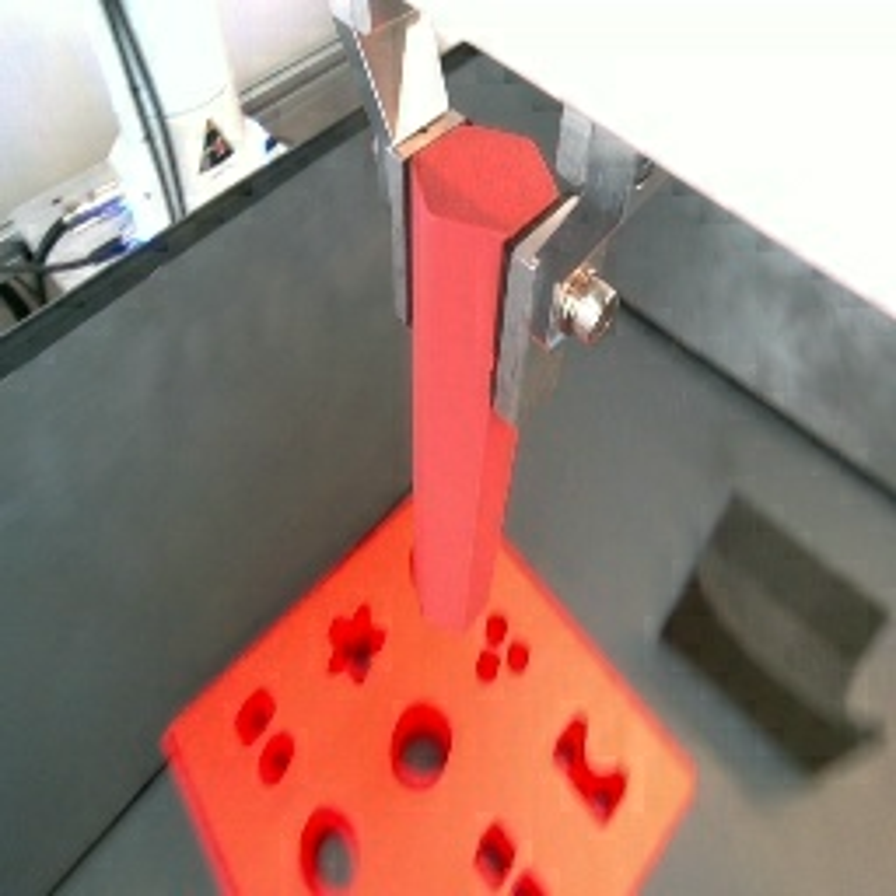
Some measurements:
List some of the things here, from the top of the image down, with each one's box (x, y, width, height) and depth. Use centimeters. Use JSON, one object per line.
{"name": "dark gray block", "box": [662, 497, 224, 273], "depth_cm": 41.6}
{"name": "red board with holes", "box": [164, 504, 529, 392], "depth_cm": 32.9}

